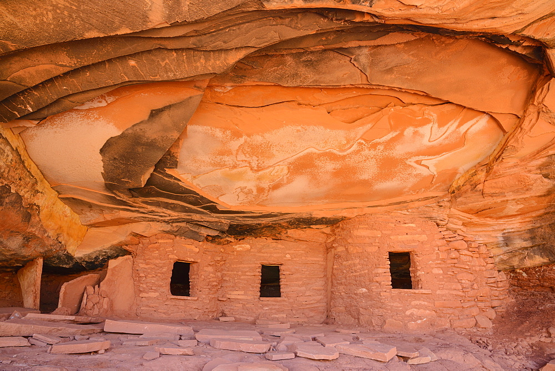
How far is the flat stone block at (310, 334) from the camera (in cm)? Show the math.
Opposite edges: (293, 334), (324, 335)
Real span ≈ 41.0 cm
Apparent span = sqrt((324 - 293)^2 + (335 - 334)^2) = 31 px
Focal length ≈ 370 px
Depth = focal length * real span / apparent span = 370 * 41.0 / 31 = 489.4 cm
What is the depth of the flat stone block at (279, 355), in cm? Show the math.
Opposite edges: (264, 356), (295, 355)
Real span ≈ 30.3 cm
Apparent span = sqrt((295 - 264)^2 + (356 - 355)^2) = 31 px
Depth = focal length * real span / apparent span = 370 * 30.3 / 31 = 361.6 cm
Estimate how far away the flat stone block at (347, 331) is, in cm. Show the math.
Opposite edges: (335, 330), (360, 332)
Real span ≈ 33.5 cm
Apparent span = sqrt((360 - 335)^2 + (332 - 330)^2) = 25 px
Depth = focal length * real span / apparent span = 370 * 33.5 / 25 = 495.8 cm
